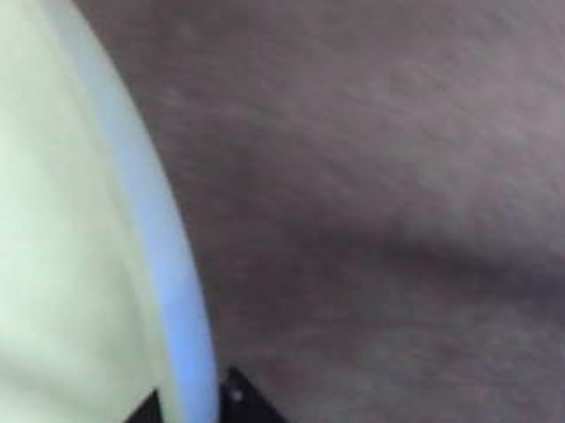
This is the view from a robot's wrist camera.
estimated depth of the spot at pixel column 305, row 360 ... 25.2 cm.
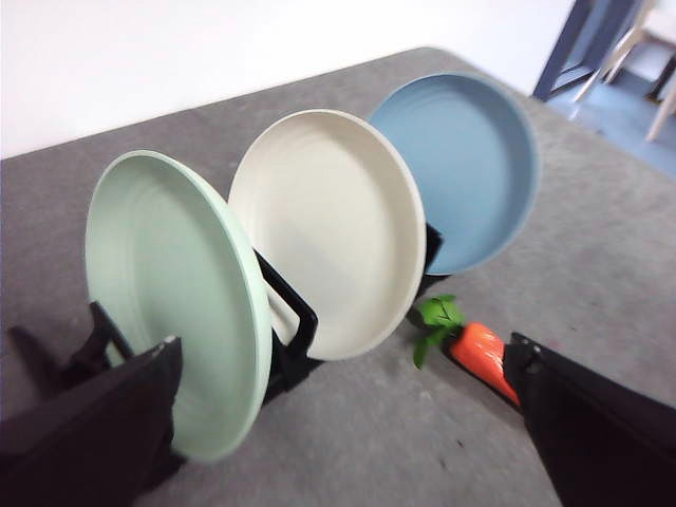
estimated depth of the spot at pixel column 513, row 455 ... 40.6 cm.
